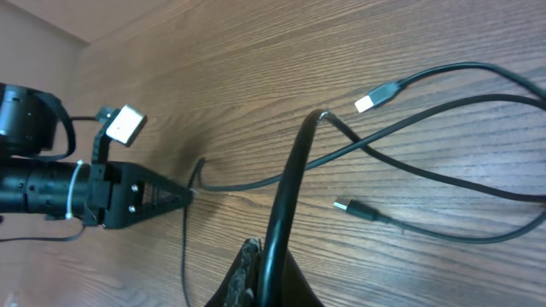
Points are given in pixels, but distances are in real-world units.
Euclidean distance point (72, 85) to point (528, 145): 97.5 centimeters.
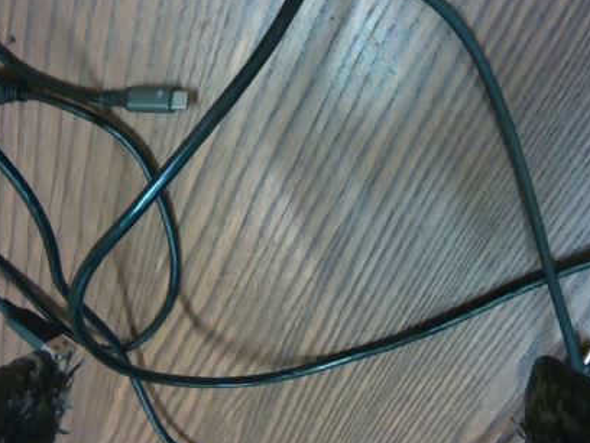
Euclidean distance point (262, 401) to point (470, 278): 12.6 centimeters.
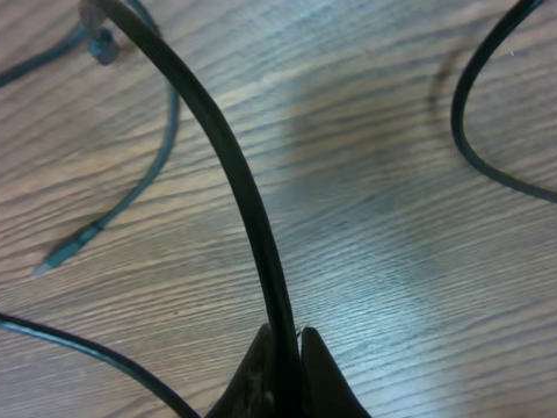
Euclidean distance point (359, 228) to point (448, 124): 6.8 centimeters.
